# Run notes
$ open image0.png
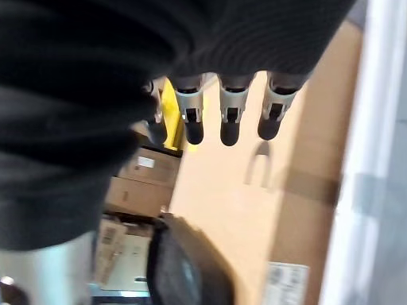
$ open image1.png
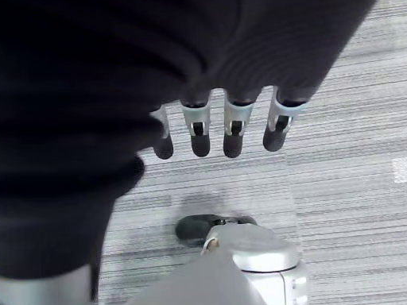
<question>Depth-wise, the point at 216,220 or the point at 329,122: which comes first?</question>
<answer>the point at 216,220</answer>
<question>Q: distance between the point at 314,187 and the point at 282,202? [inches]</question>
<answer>3.0 inches</answer>
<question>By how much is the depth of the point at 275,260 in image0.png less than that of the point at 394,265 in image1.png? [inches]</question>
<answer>10.5 inches</answer>
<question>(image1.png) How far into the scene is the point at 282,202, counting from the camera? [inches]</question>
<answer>21.4 inches</answer>
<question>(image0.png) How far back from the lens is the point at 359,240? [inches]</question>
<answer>8.6 inches</answer>
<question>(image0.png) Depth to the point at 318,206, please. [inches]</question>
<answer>9.2 inches</answer>
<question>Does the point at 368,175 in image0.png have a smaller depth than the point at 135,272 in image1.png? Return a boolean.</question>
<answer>true</answer>
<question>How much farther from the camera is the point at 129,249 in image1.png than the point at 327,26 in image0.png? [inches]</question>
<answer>18.8 inches</answer>
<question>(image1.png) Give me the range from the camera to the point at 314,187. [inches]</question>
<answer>21.4 inches</answer>
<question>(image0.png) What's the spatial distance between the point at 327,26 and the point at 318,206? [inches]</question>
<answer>7.6 inches</answer>
